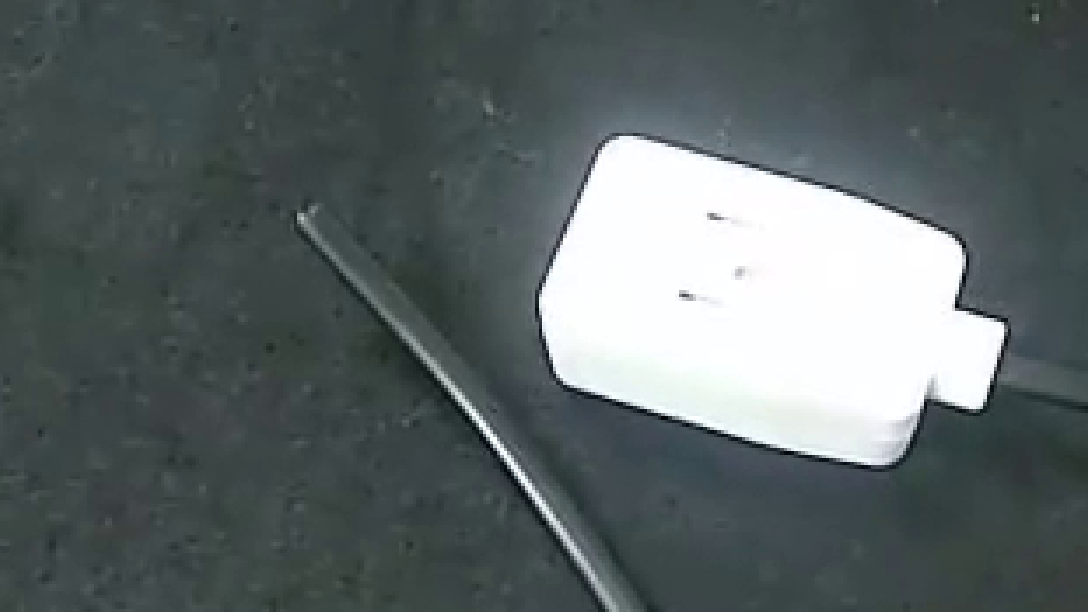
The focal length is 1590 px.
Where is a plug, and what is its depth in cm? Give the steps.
Pixel: (774, 312)
Opposite edges: (561, 248), (991, 374)
Span in pixels = sqrt((991 - 561)**2 + (374 - 248)**2) = 448 px
True span ~ 5.6 cm
Depth = focal length * true span / span in pixels = 1590 * 5.6 / 448 = 19.9 cm
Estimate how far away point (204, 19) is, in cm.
24.1
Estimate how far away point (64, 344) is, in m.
0.223
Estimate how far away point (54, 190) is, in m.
0.232
